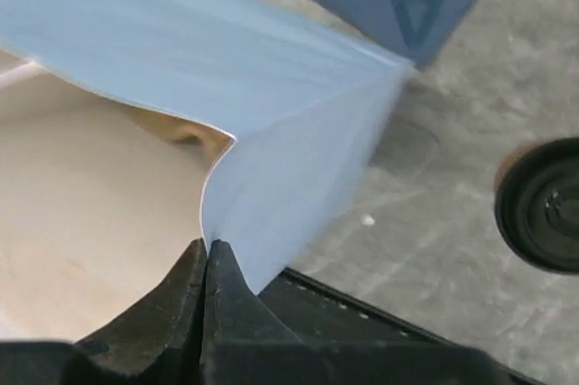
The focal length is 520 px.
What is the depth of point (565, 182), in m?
0.315
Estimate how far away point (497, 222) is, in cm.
34.4
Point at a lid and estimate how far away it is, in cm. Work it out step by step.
Position in the image: (567, 199)
Edges: (567, 139), (567, 273)
Apparent size = 273 - 139 = 134 px
Physical size: about 8.5 cm
Depth = focal length * physical size / apparent size = 520 * 8.5 / 134 = 33.0 cm
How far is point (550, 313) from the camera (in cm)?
43.0
